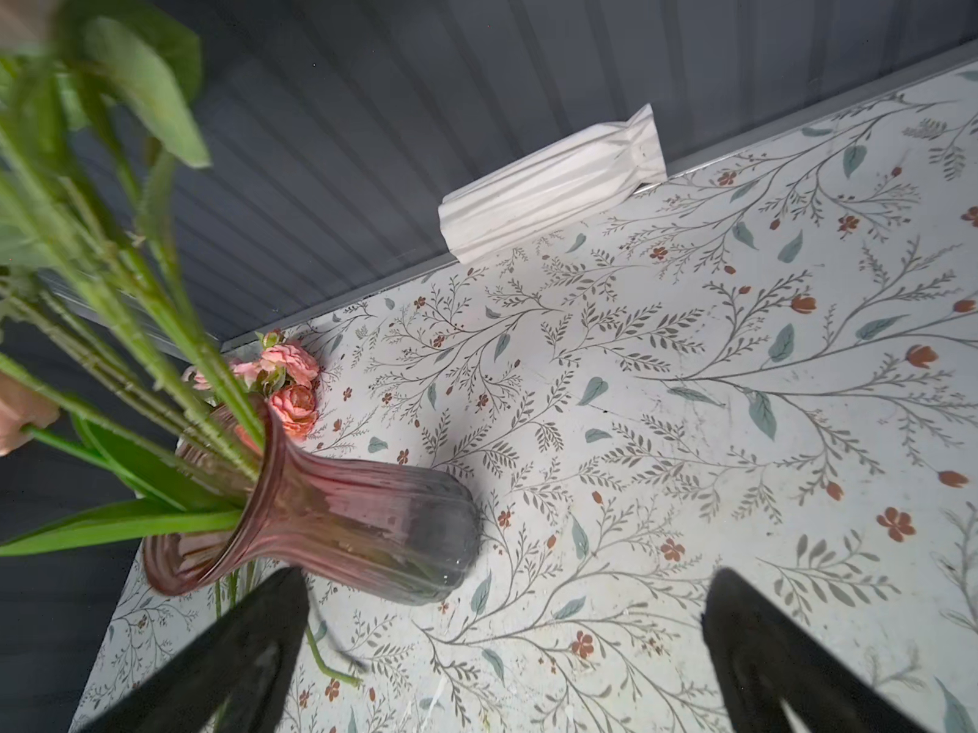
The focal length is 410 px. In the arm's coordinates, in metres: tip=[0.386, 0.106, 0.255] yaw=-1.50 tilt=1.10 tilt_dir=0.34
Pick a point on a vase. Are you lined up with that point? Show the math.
Vase: at (378, 525)
Spot straight below the gripper: (671, 620)
Error right in the picture ≈ -0.159 m
Error up in the picture ≈ 0.051 m
Picture right, in the arm's axes = (cos(yaw), sin(yaw)) = (cos(-1.50), sin(-1.50)) = (0.071, -0.997)
Picture up, in the arm's axes = (-sin(yaw), cos(yaw)) = (0.997, 0.071)
Move = error right × picture right + error up × picture up = -0.159 × (0.071, -0.997) + 0.051 × (0.997, 0.071) = (0.040, 0.162) m
Goal = tip + move = (0.386, 0.106) + (0.040, 0.162) = (0.426, 0.268) m
Distance to move = √(0.040² + 0.162²) = 0.167 m
Lined up (within 0.02 m)? 0.167 ≥ 0.02, so no
